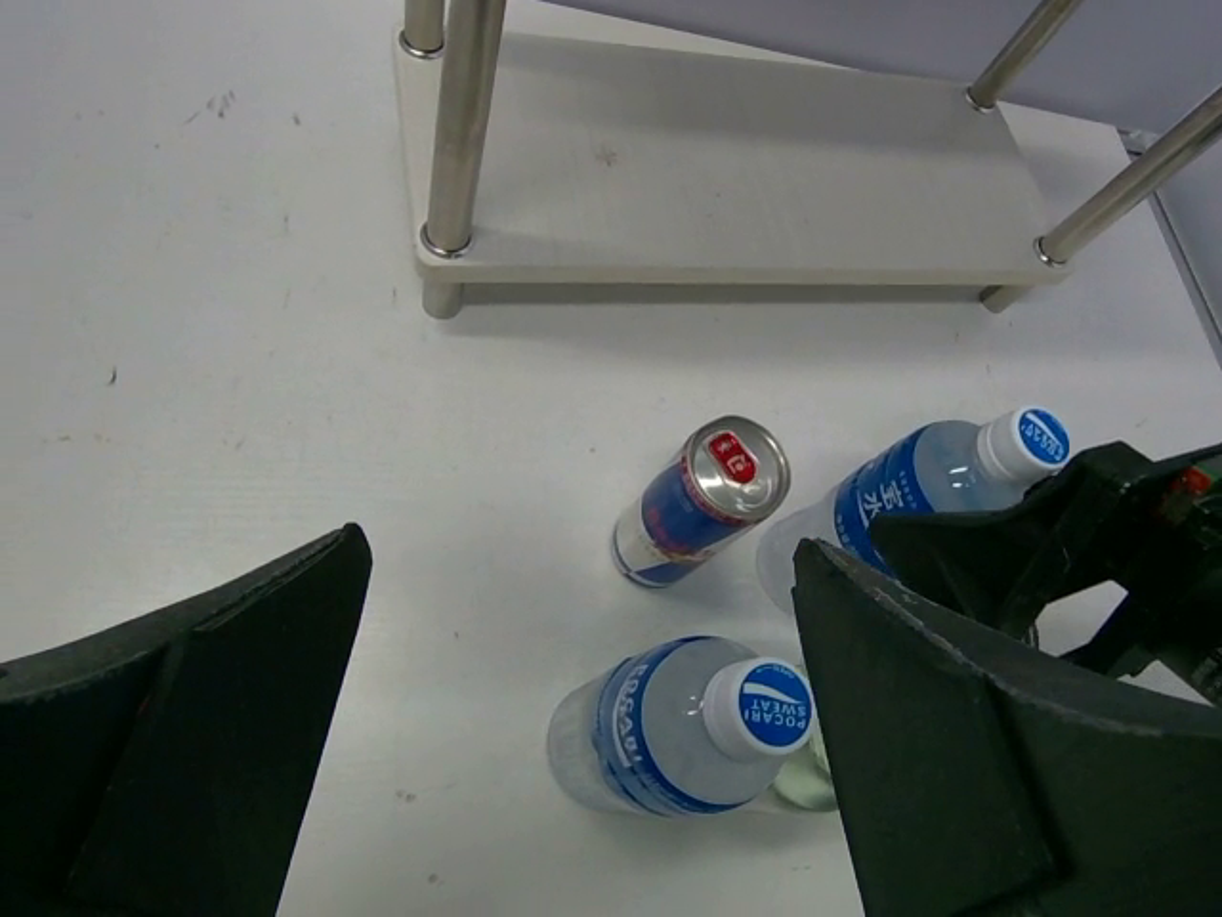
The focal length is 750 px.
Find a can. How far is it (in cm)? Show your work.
Position in the image: (722, 482)
Edge pixels: (663, 470), (732, 539)
Size in the image = √((732 − 663)² + (539 − 470)²) = 98 px
Physical size ≈ 4.6 cm
Depth = focal length × physical size ÷ size in the image = 750 × 4.6 ÷ 98 = 35.2 cm
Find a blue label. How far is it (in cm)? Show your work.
Position in the image: (774, 696)
Edge pixels: (776, 663), (776, 746)
Size in the image = 746 − 663 = 83 px
Physical size ≈ 2.4 cm
Depth = focal length × physical size ÷ size in the image = 750 × 2.4 ÷ 83 = 21.7 cm
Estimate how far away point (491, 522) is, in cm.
44.2
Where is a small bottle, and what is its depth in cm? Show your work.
Position in the image: (690, 726)
Edge pixels: (680, 640), (680, 814)
Size in the image = 814 − 640 = 174 px
Physical size ≈ 6.0 cm
Depth = focal length × physical size ÷ size in the image = 750 × 6.0 ÷ 174 = 25.9 cm
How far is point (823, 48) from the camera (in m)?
0.694
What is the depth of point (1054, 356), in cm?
62.6
